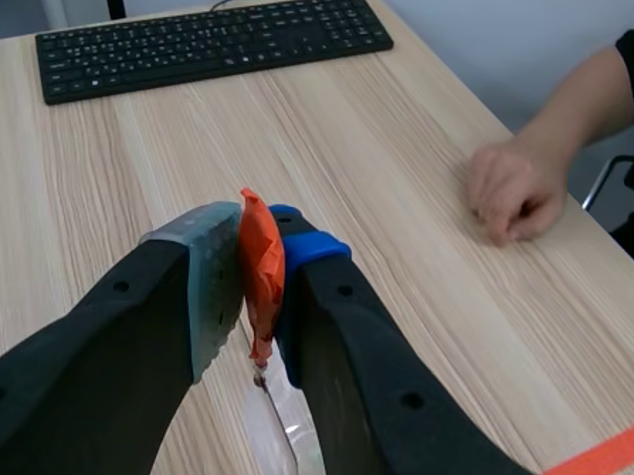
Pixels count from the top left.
Less than 70 centimetres between the lens and the spot at (109, 217)?
a. No
b. Yes
b
The spot at (44, 16) is how far from the camera?
a. 105.4 centimetres
b. 63.0 centimetres
c. 37.6 centimetres
a
Can you measure the spot at (298, 121) to the spot at (278, 467)?
a. 24.6 centimetres
b. 11.9 centimetres
c. 17.1 centimetres
d. 35.5 centimetres
d
Identify whichever of the spot at (278, 467) and the spot at (614, 360) lies farther from the camera.
a. the spot at (614, 360)
b. the spot at (278, 467)
a
What's the z-distance of the spot at (407, 440) from the camera?
a. 3.0 centimetres
b. 6.2 centimetres
b
Is the spot at (298, 121) at a shallower depth than the spot at (380, 418)?
a. No
b. Yes
a
